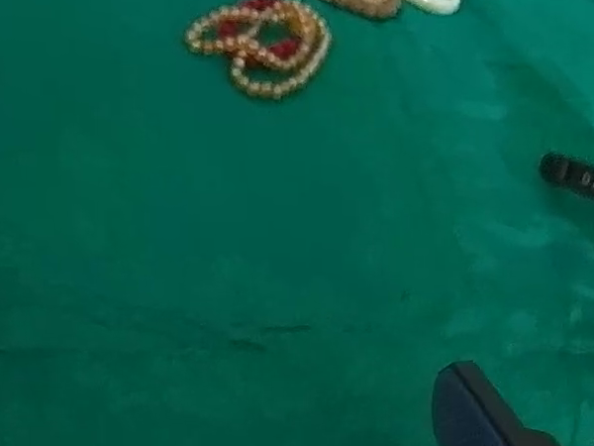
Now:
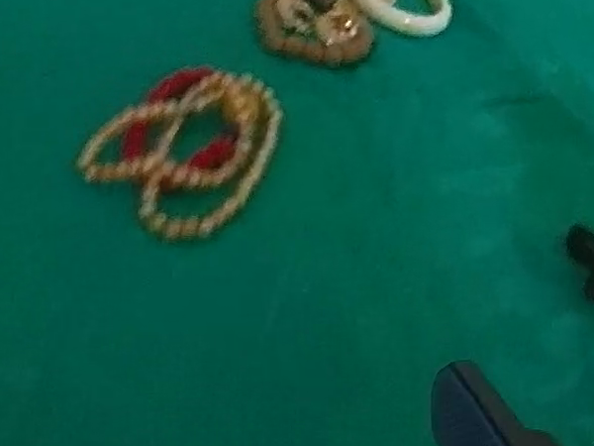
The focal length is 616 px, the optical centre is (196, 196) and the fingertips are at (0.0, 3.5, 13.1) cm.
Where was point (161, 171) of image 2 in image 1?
[247, 50]
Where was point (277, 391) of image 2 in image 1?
[325, 200]
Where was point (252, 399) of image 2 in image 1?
[308, 202]
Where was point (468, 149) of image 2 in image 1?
[468, 88]
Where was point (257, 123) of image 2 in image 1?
[314, 37]
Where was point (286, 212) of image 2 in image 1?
[333, 97]
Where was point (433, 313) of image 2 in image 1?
[437, 179]
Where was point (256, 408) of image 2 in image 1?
[310, 208]
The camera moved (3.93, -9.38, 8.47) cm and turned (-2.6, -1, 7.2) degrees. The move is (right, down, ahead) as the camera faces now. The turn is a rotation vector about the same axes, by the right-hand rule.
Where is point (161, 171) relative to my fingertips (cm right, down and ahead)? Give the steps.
Match in image 1: (247, 50)
Lens distortion: small
Corrected for the turn = (247, 50) rotated by (2.6, 1, -7.2) degrees = (238, 14)
Shift in y = 14 − 171 = -157 px
Pixels from centre = 14 − 196 = -182 px
Depth = (focal length × move down − pixels from centre × move ahead) / shift = (616 × (-9.38) − (-182) × 8.47) / (-157) = (-5778.08 − (-1541.54)) / (-157) = -4236.54 / (-157) = 27.0 cm
Right of the camera = (x − centre x) × depth / focal length = (161 − 196) × 27.0 / 616 = -1.5 cm
Down from the camera = (y − centre y) × depth / focal length = (171 − 196) × 27.0 / 616 = -1.1 cm
From the fingertips = (right, down, depth) − fingertips = (-1.5, -1.1, 27.0) − (0.0, 3.5, 13.1) = (-1.5, -4.6, 13.9) cm
Would closing now pinch that exact spot? no
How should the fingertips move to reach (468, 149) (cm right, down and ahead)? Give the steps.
Match in image 1: (468, 88)
Lens distortion: too large to triangulate
Depth by eye ≈ 31.4 cm
Right of the camera ≈ 14.9 cm
Down from the camera ≈ -2.6 cm
From the fingertips = (right, down, depth) − fingertips = (14.9, -2.6, 31.4) − (0.0, 3.5, 13.1) = (14.9, -6.1, 18.3) cm
Would closing now pinch that exact spot? no
